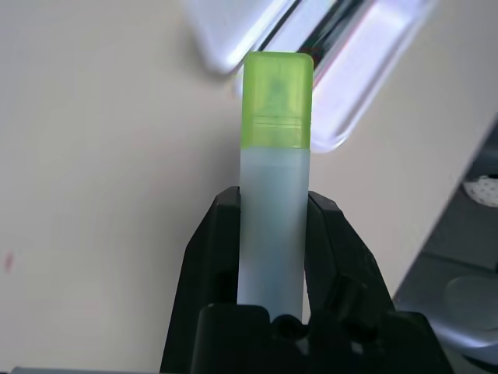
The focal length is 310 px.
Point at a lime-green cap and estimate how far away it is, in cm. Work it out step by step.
Location: (277, 77)
Opposite edges: (275, 146), (279, 52)
Size in the image = sqrt((279 - 275)^2 + (146 - 52)^2) = 94 px
Actual size: about 3.3 cm
Distance from the camera = focal length * actual size / size in the image = 310 * 3.3 / 94 = 10.9 cm
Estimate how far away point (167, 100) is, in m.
0.221
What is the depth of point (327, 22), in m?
0.232
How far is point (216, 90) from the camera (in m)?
0.222
